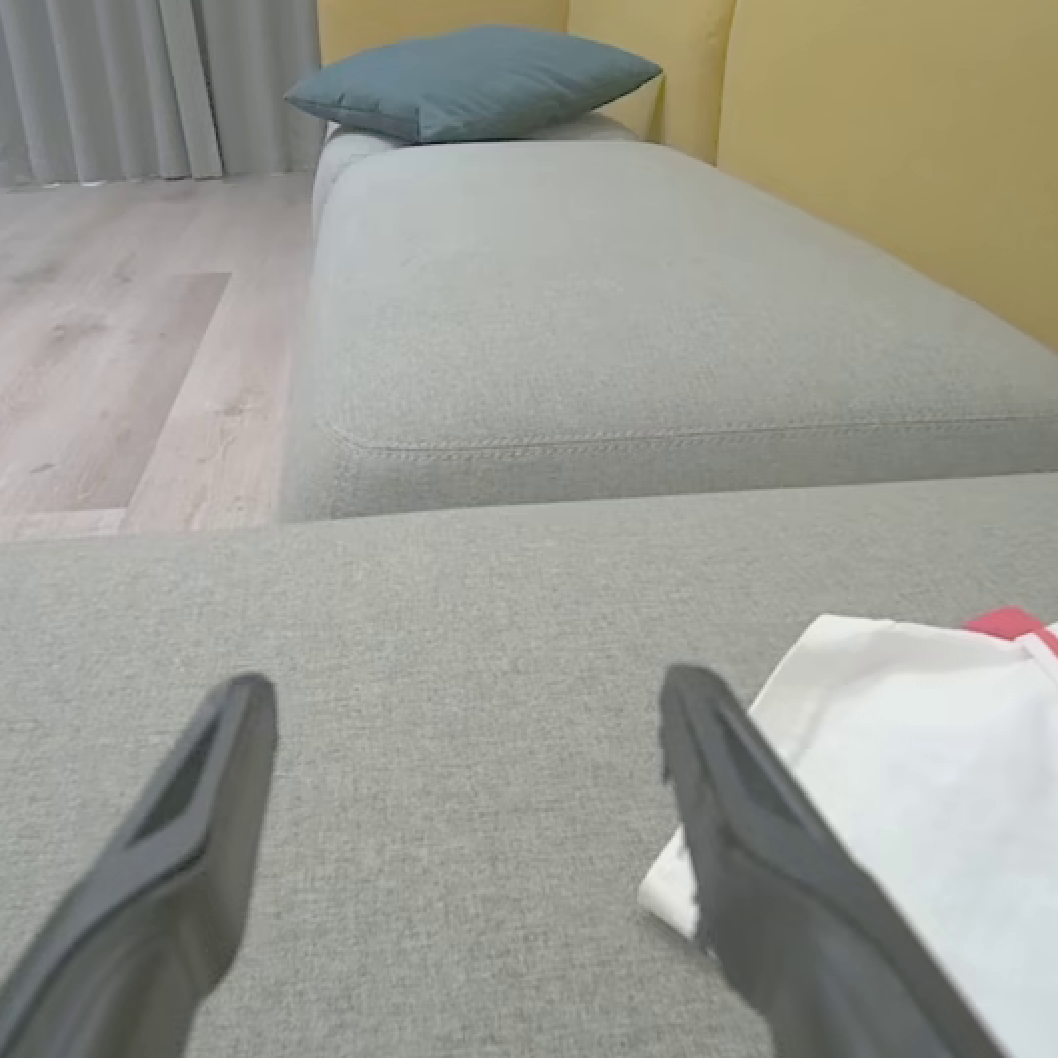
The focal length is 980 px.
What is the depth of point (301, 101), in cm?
176.6
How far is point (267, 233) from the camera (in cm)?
269.4
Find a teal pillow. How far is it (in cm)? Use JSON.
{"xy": [485, 85], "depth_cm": 154.4}
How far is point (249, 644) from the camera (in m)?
0.35
